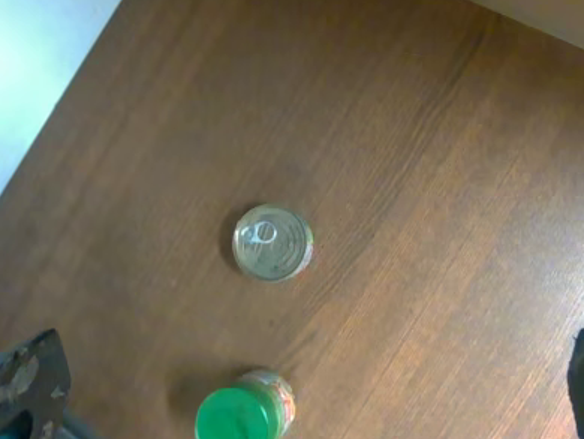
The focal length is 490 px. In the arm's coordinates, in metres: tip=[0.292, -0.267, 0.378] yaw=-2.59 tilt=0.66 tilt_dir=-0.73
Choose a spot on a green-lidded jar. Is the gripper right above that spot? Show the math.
Green-lidded jar: pixel (247, 411)
Spot straight below the gripper: (409, 290)
Gap right in the image ≈ -0.130 m
Gap up in the image ≈ -0.096 m
Image right, in the arm's axes = (cos(yaw), sin(yaw)) = (cos(-2.59), sin(-2.59)) = (-0.852, -0.524)
Image up, in the arm's axes = (-sin(yaw), cos(yaw)) = (0.524, -0.852)
Move = gap right · image right + gap up · image up = -0.130 · (-0.852, -0.524) + (-0.096) · (0.524, -0.852) = (0.060, 0.150) m
Goal = tip + move = (0.292, -0.267) + (0.060, 0.150) = (0.352, -0.117) m
Distance to move = √(0.060² + 0.150²) = 0.162 m
Lined up (within 0.02 m)? 0.162 ≥ 0.02, so no
